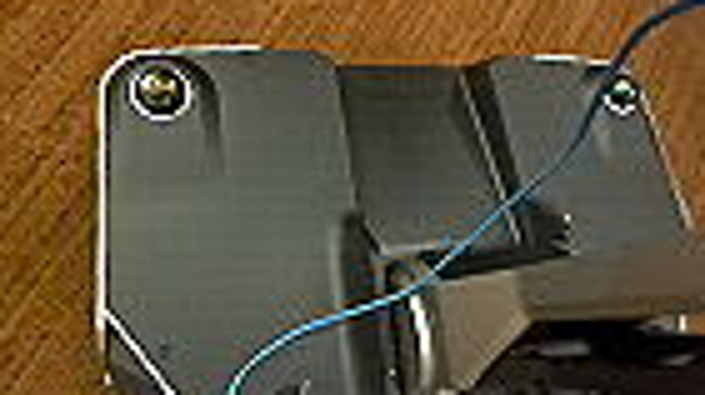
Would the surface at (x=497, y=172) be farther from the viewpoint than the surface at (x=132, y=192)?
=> yes
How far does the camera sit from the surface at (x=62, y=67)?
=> 0.685 m
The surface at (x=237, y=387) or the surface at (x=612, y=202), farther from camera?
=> the surface at (x=612, y=202)
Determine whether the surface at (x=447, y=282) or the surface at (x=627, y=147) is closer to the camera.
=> the surface at (x=447, y=282)
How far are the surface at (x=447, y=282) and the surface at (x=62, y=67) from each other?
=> 0.661 m
